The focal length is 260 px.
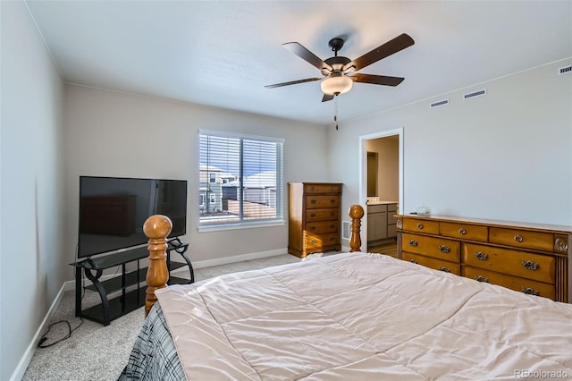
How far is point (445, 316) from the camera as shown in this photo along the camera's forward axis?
43.6 inches

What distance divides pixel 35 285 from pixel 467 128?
4.89m

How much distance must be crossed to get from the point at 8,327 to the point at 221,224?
9.27ft

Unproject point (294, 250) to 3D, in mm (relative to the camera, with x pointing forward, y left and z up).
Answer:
(4910, -163, -1156)

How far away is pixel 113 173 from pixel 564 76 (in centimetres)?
533

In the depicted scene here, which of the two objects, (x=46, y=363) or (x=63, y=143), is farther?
(x=63, y=143)

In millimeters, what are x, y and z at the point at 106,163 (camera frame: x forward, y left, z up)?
(3447, 2410, 367)

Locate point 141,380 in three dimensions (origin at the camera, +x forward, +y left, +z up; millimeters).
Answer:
(1225, 690, -907)

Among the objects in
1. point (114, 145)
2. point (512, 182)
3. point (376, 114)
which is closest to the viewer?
point (512, 182)

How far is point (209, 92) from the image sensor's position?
351cm

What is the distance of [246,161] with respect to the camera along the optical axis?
461cm

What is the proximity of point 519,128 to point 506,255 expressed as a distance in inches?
57.6

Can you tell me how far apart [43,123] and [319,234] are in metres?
4.07

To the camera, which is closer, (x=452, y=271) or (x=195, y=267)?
(x=452, y=271)

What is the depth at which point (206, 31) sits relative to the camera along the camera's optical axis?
2.14 metres

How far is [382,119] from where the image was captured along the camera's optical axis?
4426 mm

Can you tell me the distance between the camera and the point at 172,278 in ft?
11.6

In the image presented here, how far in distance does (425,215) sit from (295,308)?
2.96 meters

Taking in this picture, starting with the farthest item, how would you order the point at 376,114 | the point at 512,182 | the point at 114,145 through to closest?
the point at 376,114 → the point at 114,145 → the point at 512,182

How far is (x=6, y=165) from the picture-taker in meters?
1.58

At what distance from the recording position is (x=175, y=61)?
263 cm

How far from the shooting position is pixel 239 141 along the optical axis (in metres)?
4.52

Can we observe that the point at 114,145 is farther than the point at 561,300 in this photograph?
Yes
